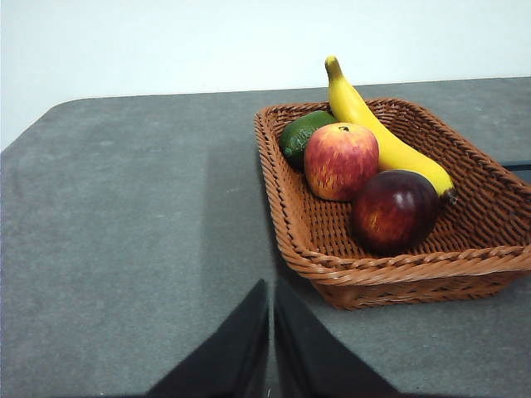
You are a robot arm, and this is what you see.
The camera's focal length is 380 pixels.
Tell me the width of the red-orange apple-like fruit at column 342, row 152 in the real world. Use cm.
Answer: 6.6
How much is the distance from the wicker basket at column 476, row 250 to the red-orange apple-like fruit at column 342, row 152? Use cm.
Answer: 14.1
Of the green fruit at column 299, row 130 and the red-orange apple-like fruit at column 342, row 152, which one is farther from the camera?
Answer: green fruit
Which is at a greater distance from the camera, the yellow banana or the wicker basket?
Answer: yellow banana
